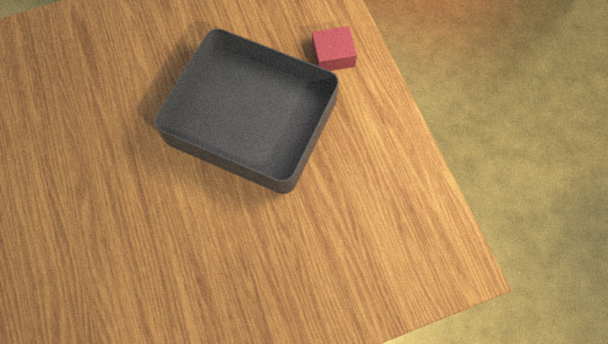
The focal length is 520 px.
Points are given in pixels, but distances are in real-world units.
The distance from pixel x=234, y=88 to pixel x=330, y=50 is 16.7 cm.
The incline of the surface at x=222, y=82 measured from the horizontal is 0 degrees.
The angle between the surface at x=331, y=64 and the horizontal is 90 degrees.
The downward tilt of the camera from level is 69 degrees.
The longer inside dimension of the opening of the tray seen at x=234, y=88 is 22.0 cm.
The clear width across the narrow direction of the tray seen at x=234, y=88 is 19.0 cm.
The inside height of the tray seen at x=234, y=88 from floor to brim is 5.4 cm.
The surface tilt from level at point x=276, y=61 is 90 degrees.
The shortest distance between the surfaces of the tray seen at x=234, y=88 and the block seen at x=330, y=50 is 2.1 cm.
